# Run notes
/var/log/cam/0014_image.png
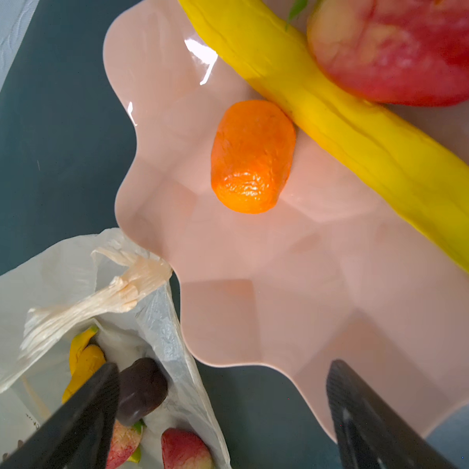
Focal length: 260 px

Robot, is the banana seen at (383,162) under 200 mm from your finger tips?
yes
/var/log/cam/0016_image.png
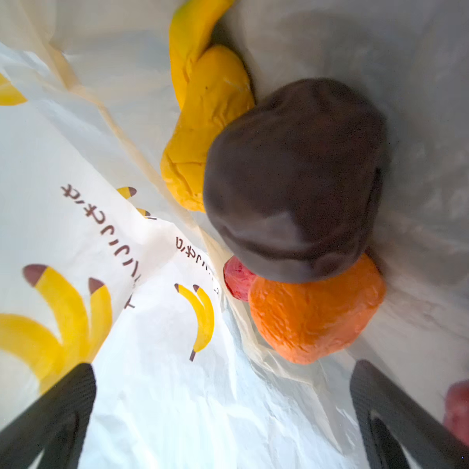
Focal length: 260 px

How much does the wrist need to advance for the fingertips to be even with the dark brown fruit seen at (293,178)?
about 6 mm
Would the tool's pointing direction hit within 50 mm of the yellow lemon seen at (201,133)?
no
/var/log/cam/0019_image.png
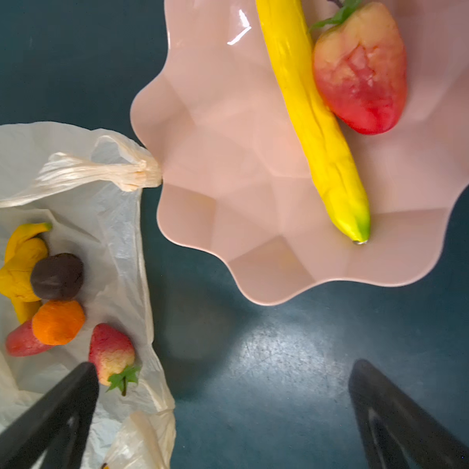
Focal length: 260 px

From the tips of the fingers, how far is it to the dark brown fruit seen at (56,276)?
about 313 mm
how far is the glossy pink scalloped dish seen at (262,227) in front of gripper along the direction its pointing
about 142 mm
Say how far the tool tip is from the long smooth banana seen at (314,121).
about 180 mm
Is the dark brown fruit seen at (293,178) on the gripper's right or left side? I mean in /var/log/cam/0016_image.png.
right
